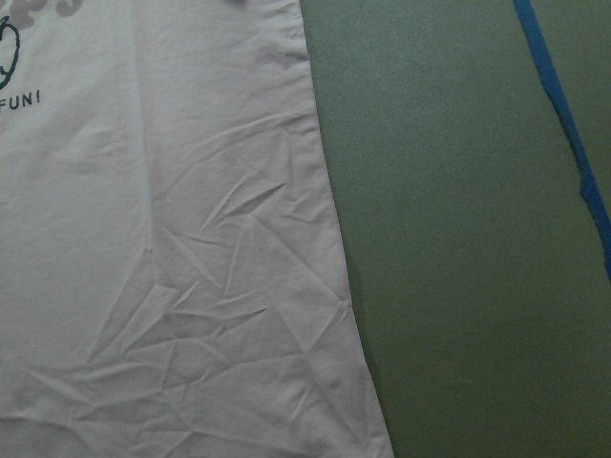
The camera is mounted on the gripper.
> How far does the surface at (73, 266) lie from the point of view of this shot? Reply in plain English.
From where the picture was taken, the surface at (73, 266) is about 27.5cm away.
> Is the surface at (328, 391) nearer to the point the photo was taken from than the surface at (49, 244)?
Yes
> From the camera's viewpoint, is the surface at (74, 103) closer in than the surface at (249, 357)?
No
